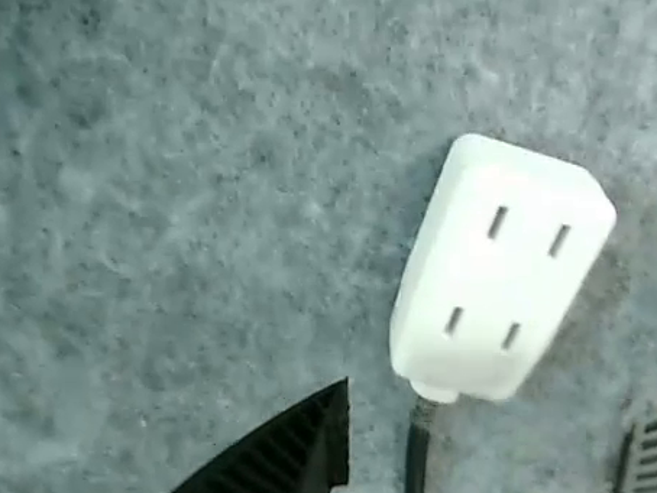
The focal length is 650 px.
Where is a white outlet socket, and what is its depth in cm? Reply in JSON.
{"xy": [501, 271], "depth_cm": 12.3}
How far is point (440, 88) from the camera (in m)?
0.12
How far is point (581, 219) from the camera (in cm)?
11.8
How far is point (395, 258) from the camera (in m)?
0.14
